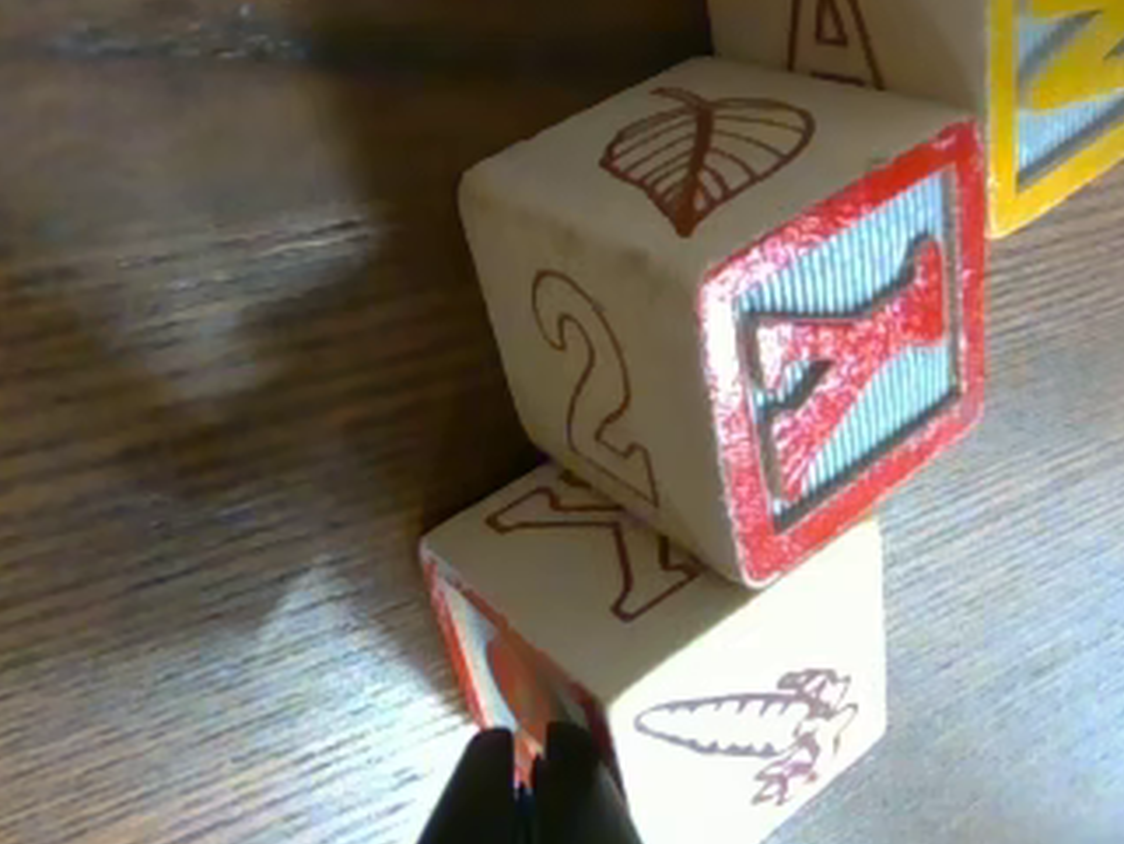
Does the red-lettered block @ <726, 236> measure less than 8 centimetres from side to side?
yes
